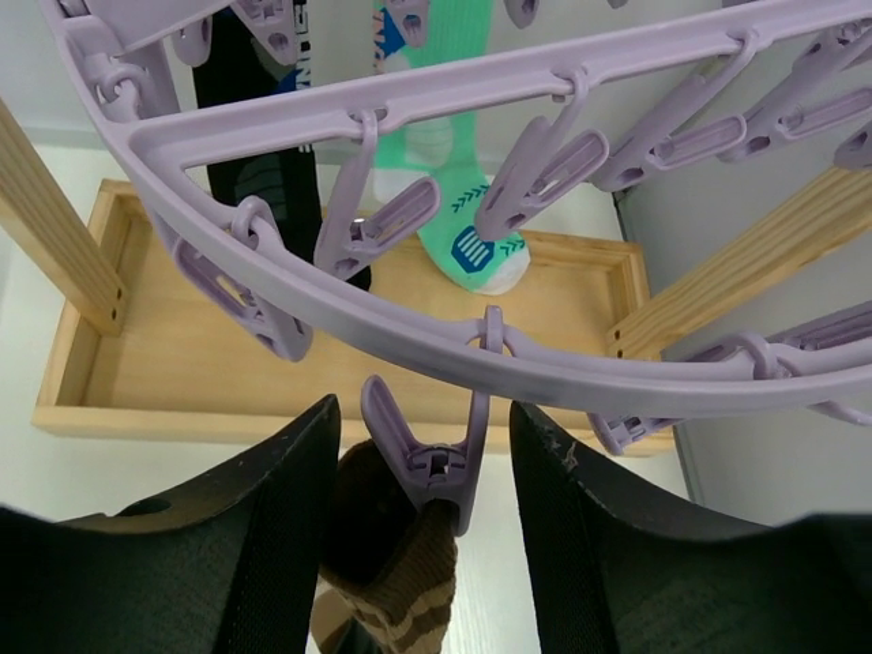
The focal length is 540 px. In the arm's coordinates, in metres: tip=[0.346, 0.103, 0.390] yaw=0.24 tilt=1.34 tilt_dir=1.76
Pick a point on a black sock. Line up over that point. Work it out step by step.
Black sock: pixel (279, 170)
Where the gripper would land: (343, 534)
Gap right in the picture ≈ -0.075 m
Gap up in the picture ≈ 0.223 m
Picture right, in the arm's axes = (cos(yaw), sin(yaw)) = (cos(0.24), sin(0.24)) = (0.971, 0.238)
Picture up, in the arm's axes = (-sin(yaw), cos(yaw)) = (-0.238, 0.971)
Move = gap right × picture right + gap up × picture up = -0.075 × (0.971, 0.238) + 0.223 × (-0.238, 0.971) = (-0.126, 0.199) m
Target = tip + move = (0.346, 0.103) + (-0.126, 0.199) = (0.220, 0.302) m
Distance to move = √((-0.126)² + 0.199²) = 0.236 m
Lined up before moving (within 0.02 m)? 0.236 ≥ 0.02, so no
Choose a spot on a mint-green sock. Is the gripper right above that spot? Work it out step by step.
Mint-green sock: pixel (438, 149)
Where the gripper would land: (343, 534)
Gap right in the picture ≈ 0.048 m
Gap up in the picture ≈ 0.301 m
Picture right, in the arm's axes = (cos(yaw), sin(yaw)) = (cos(0.24), sin(0.24)) = (0.971, 0.238)
Picture up, in the arm's axes = (-sin(yaw), cos(yaw)) = (-0.238, 0.971)
Move = gap right × picture right + gap up × picture up = 0.048 × (0.971, 0.238) + 0.301 × (-0.238, 0.971) = (-0.025, 0.304) m
Target = tip + move = (0.346, 0.103) + (-0.025, 0.304) = (0.321, 0.407) m
Distance to move = √((-0.025)² + 0.304²) = 0.305 m
Lined up (within 0.02 m)? 0.305 ≥ 0.02, so no
